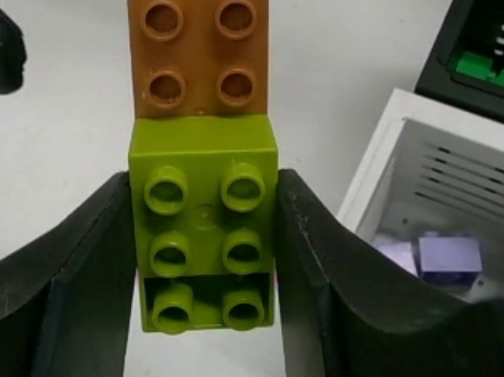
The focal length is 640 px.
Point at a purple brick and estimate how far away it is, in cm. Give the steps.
Location: (448, 259)
Edge pixels: (420, 261), (480, 261)
Apparent span = 480 - 420 = 60 px
Actual span ≈ 3.2 cm
Distance from the camera = focal length · actual span / apparent span = 640 · 3.2 / 60 = 34.1 cm
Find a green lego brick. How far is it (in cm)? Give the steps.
Location: (204, 171)
Edge pixels: (202, 116), (208, 326)
Apparent span = √((208 - 202)² + (326 - 116)²) = 210 px
Actual span ≈ 4.8 cm
Distance from the camera = focal length · actual span / apparent span = 640 · 4.8 / 210 = 14.6 cm
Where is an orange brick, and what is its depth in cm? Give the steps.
Location: (200, 26)
Edge pixels: (131, 46), (267, 44)
Apparent span = √((267 - 131)² + (46 - 44)²) = 136 px
Actual span ≈ 3.0 cm
Distance from the camera = focal length · actual span / apparent span = 640 · 3.0 / 136 = 14.1 cm
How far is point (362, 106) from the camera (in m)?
0.462
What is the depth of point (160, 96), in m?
0.146
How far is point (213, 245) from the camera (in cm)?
13.9
